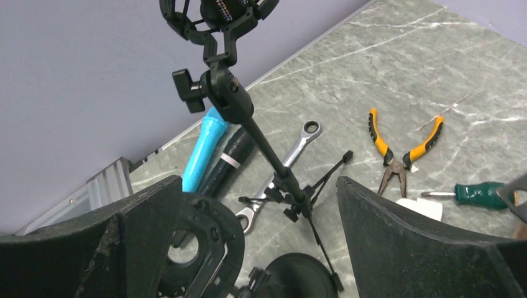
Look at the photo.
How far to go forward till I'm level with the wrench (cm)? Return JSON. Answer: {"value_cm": 25.5}
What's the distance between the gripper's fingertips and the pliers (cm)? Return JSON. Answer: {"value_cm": 31.0}
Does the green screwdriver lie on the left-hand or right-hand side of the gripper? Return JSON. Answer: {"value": "right"}
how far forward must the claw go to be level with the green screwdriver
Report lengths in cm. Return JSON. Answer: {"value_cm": 8.8}
